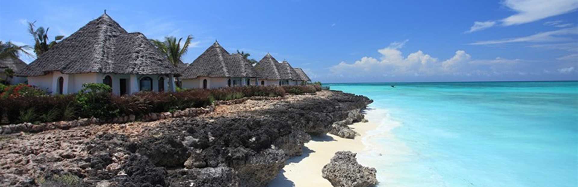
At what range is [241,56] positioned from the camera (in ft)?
89.6

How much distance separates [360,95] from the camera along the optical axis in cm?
3525

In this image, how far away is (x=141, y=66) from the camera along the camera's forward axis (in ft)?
47.6

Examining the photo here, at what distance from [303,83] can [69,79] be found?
31810 millimetres

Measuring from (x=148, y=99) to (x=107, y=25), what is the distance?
822cm

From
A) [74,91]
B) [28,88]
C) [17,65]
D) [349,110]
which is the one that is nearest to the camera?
[28,88]

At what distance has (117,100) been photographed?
29.6 feet

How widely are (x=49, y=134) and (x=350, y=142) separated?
31.4 feet

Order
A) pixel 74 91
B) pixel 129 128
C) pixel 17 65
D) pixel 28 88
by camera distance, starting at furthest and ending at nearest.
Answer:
pixel 17 65
pixel 74 91
pixel 28 88
pixel 129 128

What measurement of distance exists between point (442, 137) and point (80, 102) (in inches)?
592

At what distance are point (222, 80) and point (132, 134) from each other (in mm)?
17459

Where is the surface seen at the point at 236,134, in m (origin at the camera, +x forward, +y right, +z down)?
(7.27, -1.19, 0.94)

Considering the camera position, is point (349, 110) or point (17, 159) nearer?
point (17, 159)

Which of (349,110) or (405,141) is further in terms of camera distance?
(349,110)

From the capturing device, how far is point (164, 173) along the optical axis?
513 cm

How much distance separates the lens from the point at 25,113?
24.5 ft

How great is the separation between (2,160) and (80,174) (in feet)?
4.43

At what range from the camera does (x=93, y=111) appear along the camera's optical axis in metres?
8.52

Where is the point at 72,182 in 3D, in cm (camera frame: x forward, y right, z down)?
(424, -287, 118)

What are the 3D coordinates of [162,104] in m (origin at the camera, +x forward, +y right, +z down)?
(10.44, -4.14, 0.37)

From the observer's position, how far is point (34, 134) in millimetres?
6863

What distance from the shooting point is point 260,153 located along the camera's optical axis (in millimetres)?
6988

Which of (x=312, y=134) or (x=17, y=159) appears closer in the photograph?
(x=17, y=159)
